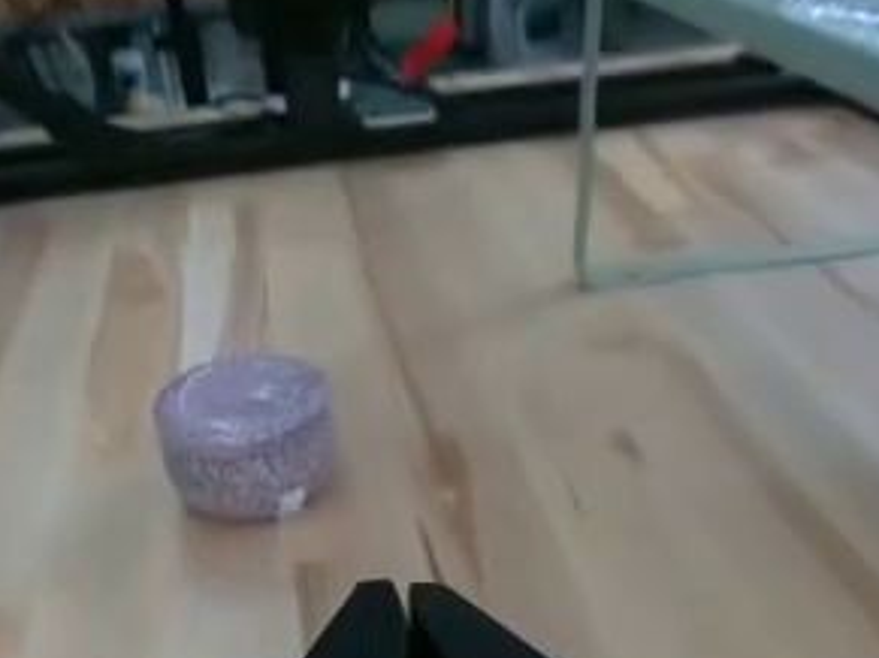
open gripper how much for the squat purple candle stick holder located at (246, 433)? (in cm) Roughly is fine.
=> 6 centimeters.
distance camera the squat purple candle stick holder located at (246, 433)
(in cm) Roughly is fine.
=> 33 centimeters.
